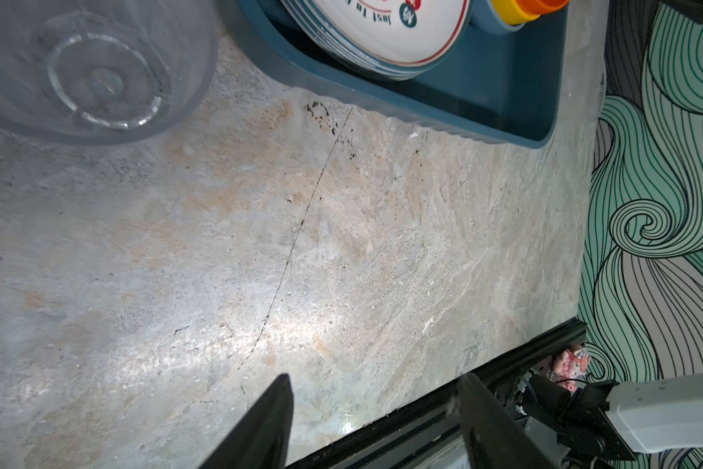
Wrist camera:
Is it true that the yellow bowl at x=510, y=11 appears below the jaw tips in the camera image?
No.
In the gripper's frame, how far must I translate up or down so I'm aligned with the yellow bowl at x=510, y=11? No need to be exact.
The up/down offset of the yellow bowl at x=510, y=11 from the tool axis, in the gripper frame, is 14 centimeters up.
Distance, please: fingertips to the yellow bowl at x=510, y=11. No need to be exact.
The straight-line distance between the gripper tips and the yellow bowl at x=510, y=11 is 33 centimeters.
